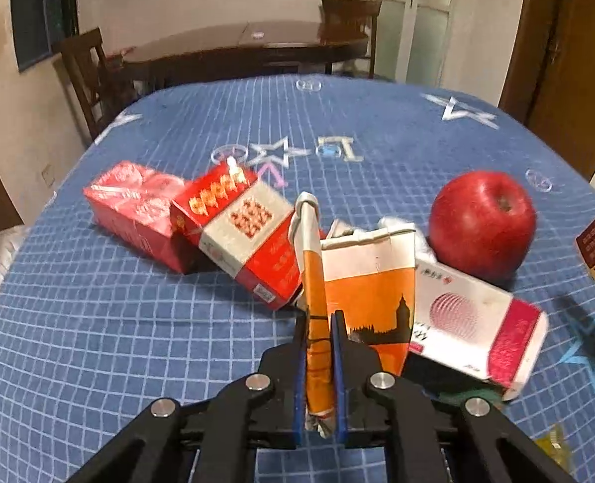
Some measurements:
Q1. Depth reading at the surface at (x=222, y=334)? Measure in cm. Just the number.
A1. 17.0

Q2. Range to the surface at (x=258, y=404)? Measure in cm. Just the number.
A2. 7.1

Q3. Which one is closer to the lens, the surface at (x=486, y=330) or the surface at (x=232, y=38), in this image?
A3. surface at (x=486, y=330)

Q4. What's the 3D distance the surface at (x=104, y=42) to the surface at (x=222, y=334)? Measure in cm. Just the number.
A4. 289.9

Q5. Checking: how far is the surface at (x=106, y=53) from my camera right now? Measure in cm. Just the number.
A5. 186.9

Q6. dist the surface at (x=106, y=53) to the surface at (x=388, y=283)? Measure in cm. Just the number.
A6. 294.0

Q7. The surface at (x=388, y=283) is how far from the camera? Measure in cm. Just the number.
A7. 12.4

Q8. If you measured straight from the surface at (x=232, y=38) to the surface at (x=486, y=330) with a ruler, what would you get? Measure in cm. Just the number.
A8. 138.0

